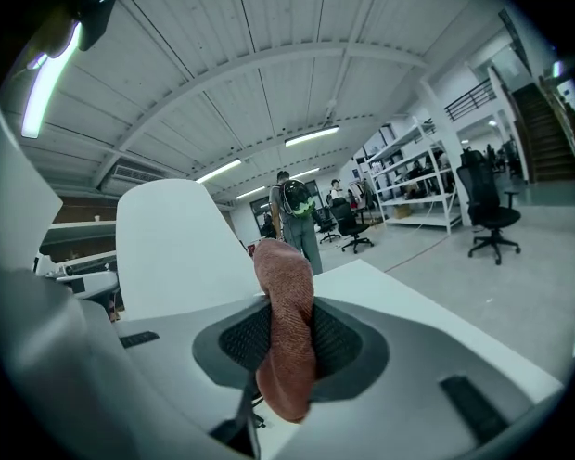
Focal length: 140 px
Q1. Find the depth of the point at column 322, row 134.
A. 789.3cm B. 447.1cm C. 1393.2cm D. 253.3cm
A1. D. 253.3cm

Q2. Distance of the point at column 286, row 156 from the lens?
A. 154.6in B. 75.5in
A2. A. 154.6in

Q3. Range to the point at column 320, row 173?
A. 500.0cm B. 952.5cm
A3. A. 500.0cm

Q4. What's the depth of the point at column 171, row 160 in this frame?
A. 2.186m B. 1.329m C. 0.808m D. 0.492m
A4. A. 2.186m

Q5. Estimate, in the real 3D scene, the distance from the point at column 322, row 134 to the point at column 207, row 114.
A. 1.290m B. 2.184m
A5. B. 2.184m

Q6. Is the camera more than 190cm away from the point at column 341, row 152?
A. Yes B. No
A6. A. Yes

